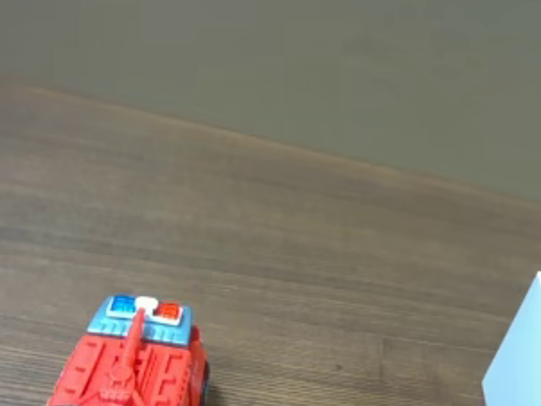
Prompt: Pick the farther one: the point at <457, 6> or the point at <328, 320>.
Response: The point at <457, 6> is farther.

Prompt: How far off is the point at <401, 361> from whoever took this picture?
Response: 35.9 centimetres, roughly.

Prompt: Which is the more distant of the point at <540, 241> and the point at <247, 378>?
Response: The point at <540, 241> is the more distant one.

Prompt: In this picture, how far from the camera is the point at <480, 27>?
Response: I'd say 54.6 centimetres.

